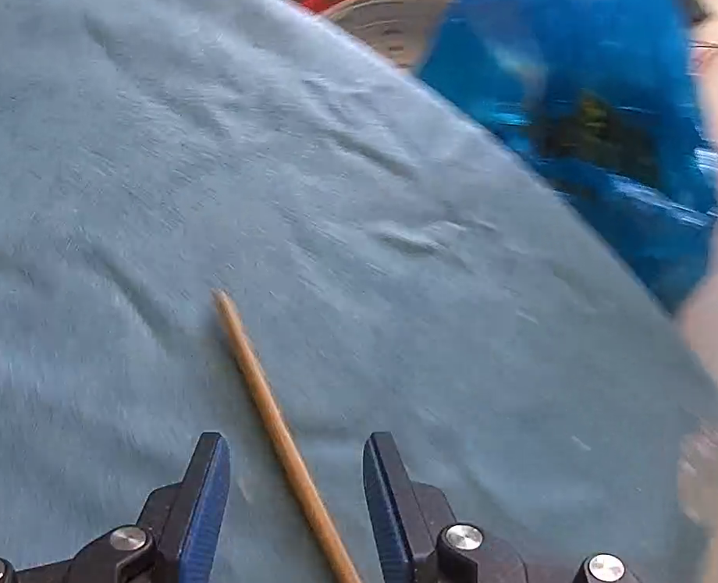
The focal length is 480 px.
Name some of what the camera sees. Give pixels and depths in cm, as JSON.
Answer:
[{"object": "blue towel", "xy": [31, 192], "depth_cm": 13.9}, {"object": "wooden chopstick", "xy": [304, 488], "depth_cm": 15.9}]

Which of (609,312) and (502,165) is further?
(609,312)

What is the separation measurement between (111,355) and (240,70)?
0.14 meters

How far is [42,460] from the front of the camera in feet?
0.39

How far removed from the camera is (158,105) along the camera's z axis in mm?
173

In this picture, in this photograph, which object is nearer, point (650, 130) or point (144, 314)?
point (144, 314)

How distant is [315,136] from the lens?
0.678 ft

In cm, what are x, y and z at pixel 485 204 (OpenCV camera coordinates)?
(6.9, -4.7, 25.0)

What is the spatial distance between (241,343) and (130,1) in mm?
173

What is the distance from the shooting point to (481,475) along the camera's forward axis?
20.2 centimetres

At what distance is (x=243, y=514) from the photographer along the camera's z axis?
148 millimetres

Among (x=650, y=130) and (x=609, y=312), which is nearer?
(x=609, y=312)

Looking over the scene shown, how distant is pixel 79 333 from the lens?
137 millimetres

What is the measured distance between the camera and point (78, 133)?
0.15 m

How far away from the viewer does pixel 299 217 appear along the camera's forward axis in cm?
19.1

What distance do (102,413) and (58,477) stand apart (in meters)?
0.03

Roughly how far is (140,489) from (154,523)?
0.211ft

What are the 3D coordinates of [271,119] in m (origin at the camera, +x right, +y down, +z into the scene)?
(-0.037, -0.075, 0.198)
